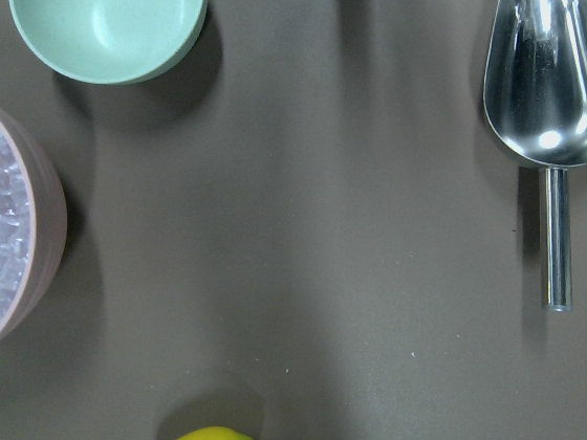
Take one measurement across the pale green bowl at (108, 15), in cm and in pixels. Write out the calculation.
Actual size ≈ 12.9 cm
Edge pixels: (13, 15), (203, 15)
Size in pixels = 203 - 13 = 190 px
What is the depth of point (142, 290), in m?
0.376
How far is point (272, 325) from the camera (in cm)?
37.3
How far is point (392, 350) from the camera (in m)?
0.369
